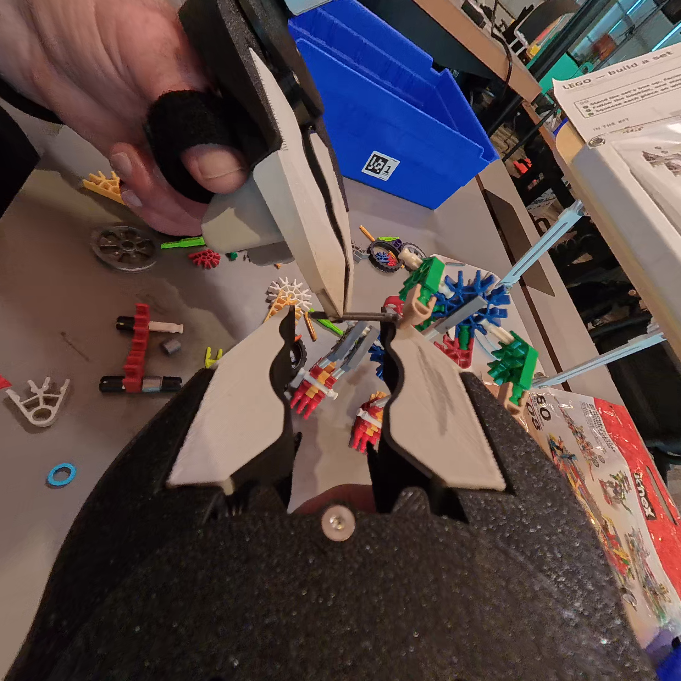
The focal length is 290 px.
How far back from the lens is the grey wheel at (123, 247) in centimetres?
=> Roughly 19cm
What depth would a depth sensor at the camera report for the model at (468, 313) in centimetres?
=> Roughly 13cm
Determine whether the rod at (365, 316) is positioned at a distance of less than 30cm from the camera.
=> Yes
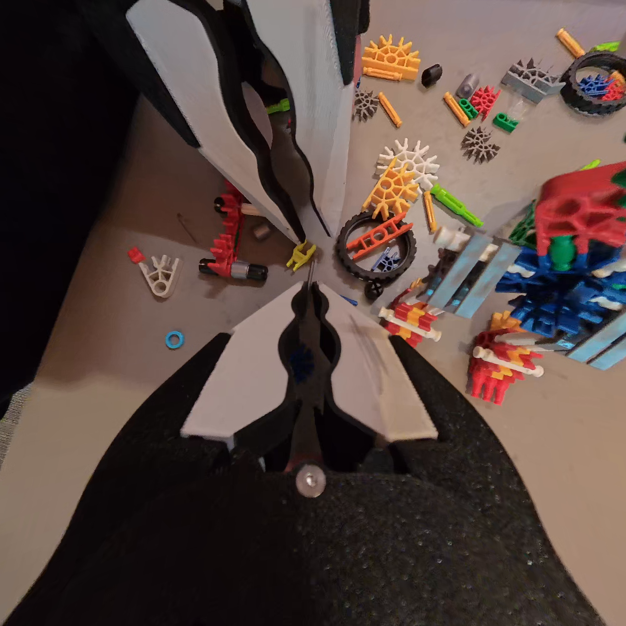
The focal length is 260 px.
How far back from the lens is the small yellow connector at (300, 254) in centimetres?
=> Roughly 15cm
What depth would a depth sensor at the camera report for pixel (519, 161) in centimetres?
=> Roughly 17cm
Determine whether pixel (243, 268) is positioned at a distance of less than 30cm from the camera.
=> Yes
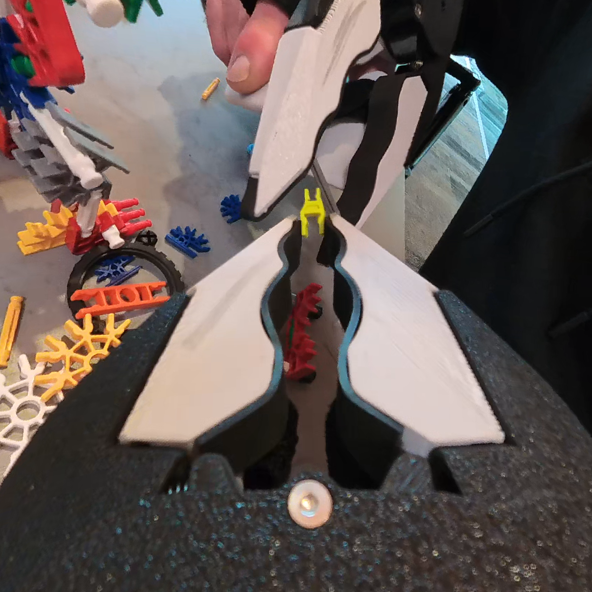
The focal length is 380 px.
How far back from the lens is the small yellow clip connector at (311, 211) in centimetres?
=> Roughly 14cm
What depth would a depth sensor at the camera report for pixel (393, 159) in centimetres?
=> Roughly 17cm
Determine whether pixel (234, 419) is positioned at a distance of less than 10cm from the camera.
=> Yes
